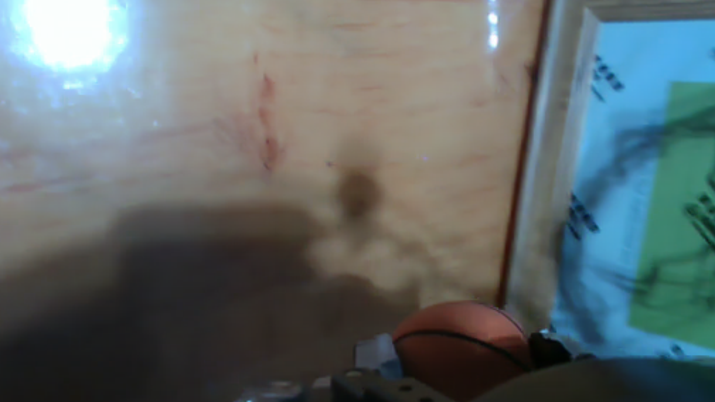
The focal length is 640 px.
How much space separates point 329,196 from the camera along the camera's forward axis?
363 millimetres

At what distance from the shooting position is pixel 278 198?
352mm

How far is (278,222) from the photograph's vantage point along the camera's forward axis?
354 millimetres

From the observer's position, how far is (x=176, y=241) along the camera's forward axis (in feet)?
1.10

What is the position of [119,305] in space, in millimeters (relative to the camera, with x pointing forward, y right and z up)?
(330, -123, -54)

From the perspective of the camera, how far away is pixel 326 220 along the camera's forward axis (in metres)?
0.36

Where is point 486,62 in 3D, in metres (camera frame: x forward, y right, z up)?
(0.386, 0.077, 0.083)

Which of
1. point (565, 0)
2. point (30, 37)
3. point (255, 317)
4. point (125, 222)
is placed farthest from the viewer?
point (565, 0)

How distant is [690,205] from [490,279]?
123 mm

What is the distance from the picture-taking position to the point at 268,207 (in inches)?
13.80

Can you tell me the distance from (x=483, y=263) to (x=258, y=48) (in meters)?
0.19

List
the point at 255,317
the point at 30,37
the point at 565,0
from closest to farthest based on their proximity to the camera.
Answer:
the point at 30,37, the point at 255,317, the point at 565,0

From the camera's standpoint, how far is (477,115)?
0.39 metres

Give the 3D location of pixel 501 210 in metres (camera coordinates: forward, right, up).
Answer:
(0.406, 0.091, -0.006)

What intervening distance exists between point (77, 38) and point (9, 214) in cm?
8.9

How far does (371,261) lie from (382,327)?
0.04 m

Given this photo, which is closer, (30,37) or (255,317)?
(30,37)

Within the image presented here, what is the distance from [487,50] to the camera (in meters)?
0.39

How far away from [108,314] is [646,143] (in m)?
0.30

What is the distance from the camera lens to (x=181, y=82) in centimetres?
32.4

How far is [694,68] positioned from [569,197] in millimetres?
95

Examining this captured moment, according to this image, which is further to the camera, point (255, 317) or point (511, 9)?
point (511, 9)

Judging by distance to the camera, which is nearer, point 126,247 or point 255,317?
point 126,247
